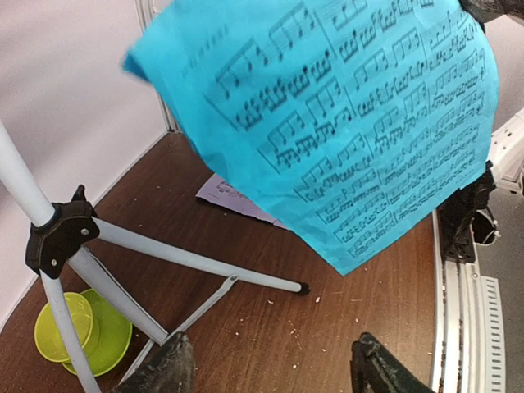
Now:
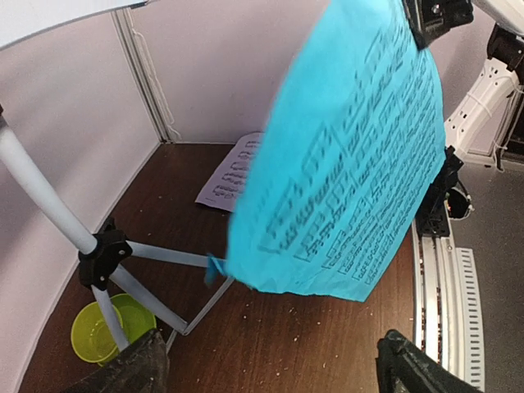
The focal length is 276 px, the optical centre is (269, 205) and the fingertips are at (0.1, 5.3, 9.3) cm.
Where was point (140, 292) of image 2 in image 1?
[110, 289]
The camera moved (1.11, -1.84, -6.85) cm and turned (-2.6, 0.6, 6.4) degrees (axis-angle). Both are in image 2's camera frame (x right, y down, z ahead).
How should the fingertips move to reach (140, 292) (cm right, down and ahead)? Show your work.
Match in image 1: (110, 289)
Lens distortion: too large to triangulate
Depth by eye ≈ 27.5 cm
Right of the camera ≈ -14.4 cm
Down from the camera ≈ 9.7 cm
From the fingertips = (right, down, depth) − fingertips = (-14.4, 9.7, 27.5) − (0.1, 5.3, 9.3) = (-14.5, 4.4, 18.2) cm
Would closing now pinch that exact spot? no
